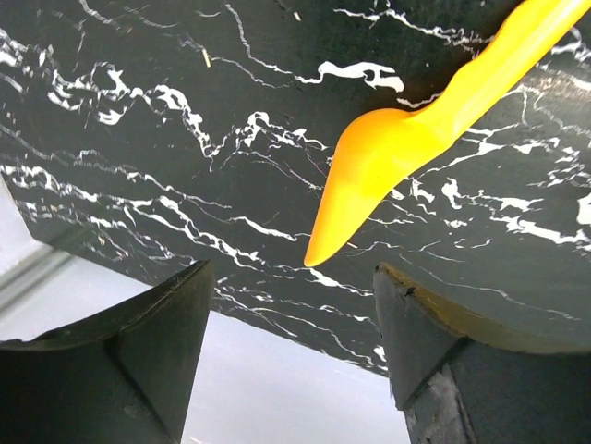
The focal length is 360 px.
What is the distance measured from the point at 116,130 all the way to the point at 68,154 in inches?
3.26

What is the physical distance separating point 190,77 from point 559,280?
0.294 m

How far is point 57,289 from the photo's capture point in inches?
18.25

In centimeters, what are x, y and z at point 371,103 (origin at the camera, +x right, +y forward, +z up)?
(4.6, 22.1, 7.5)

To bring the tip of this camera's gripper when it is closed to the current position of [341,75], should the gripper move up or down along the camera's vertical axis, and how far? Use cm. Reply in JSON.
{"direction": "up", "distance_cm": 11.1}

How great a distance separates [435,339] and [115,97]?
30.6 cm

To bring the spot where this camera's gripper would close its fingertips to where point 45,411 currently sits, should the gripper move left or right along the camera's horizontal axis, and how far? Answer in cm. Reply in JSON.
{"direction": "left", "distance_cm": 3.7}

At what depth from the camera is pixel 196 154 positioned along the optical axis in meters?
0.297

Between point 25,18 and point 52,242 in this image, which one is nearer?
point 25,18

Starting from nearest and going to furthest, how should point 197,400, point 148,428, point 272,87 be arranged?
point 148,428
point 272,87
point 197,400

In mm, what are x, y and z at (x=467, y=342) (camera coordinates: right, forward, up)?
(34, 72, -24)

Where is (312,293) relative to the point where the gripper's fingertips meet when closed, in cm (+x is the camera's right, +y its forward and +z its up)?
(1.7, 19.3, -4.5)

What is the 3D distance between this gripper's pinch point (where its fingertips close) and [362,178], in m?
0.074

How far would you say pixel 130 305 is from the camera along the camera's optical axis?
0.093 meters

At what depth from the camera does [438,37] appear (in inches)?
7.46

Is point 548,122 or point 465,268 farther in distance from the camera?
point 465,268

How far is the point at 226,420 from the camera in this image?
1.188ft

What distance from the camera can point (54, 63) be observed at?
0.296 m

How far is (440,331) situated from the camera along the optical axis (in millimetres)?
81

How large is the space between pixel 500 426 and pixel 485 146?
18.8cm

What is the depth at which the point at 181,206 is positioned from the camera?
33.9cm

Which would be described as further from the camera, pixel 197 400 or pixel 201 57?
pixel 197 400

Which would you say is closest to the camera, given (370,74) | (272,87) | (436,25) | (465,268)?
(436,25)

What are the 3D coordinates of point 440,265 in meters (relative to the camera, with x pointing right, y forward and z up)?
(0.108, 0.272, -0.031)

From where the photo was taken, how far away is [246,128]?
265 millimetres

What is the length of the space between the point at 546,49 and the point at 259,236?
238 mm

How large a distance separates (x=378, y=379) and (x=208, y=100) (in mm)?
321
